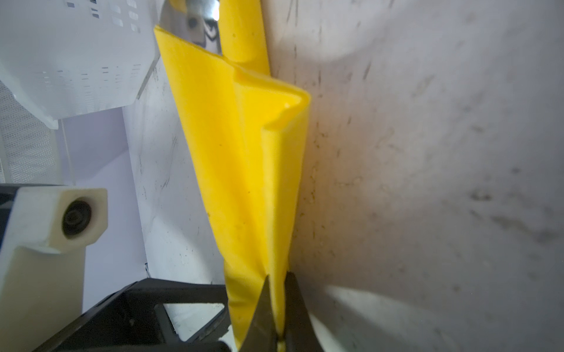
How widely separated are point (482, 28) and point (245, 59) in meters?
0.07

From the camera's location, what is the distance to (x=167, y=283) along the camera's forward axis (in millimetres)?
140

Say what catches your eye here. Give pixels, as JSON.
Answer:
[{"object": "utensils", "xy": [203, 18]}, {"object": "napkin", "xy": [244, 158]}]

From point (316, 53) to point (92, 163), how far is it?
2.279 feet

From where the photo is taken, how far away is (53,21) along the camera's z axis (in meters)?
0.14

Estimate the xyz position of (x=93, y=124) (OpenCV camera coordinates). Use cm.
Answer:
(-49.8, -11.5, 53.0)

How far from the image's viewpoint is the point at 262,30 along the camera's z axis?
8.0cm

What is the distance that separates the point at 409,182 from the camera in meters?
0.06

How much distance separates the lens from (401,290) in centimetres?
6.2

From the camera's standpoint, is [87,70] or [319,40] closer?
[319,40]

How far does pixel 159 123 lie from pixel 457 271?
297 mm

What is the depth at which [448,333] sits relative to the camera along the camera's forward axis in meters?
0.05

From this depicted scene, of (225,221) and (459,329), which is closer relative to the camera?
(459,329)

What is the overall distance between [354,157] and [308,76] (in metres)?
0.03

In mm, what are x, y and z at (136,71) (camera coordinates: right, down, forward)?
(-166, -109, 232)

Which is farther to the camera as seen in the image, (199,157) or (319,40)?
(199,157)

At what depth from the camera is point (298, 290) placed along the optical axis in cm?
8.0

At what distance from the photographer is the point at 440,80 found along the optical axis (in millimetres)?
47
